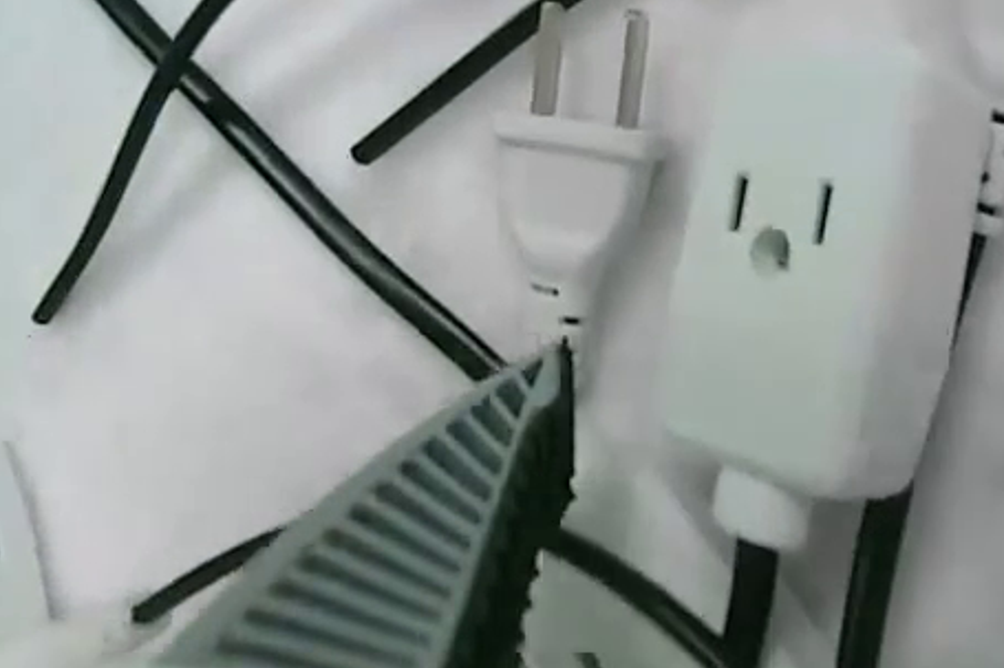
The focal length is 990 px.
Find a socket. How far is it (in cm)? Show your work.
Location: (797, 261)
Edge pixels: (769, 545), (863, 40)
Span in the image = √((863 − 769)² + (545 − 40)²) = 514 px
True span ≈ 5.8 cm
Depth = focal length × true span / span in the image = 990 × 5.8 / 514 = 11.2 cm
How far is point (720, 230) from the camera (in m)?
0.118
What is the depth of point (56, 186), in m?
0.172
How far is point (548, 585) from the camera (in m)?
0.137
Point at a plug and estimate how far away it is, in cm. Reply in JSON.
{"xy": [577, 173], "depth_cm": 13.4}
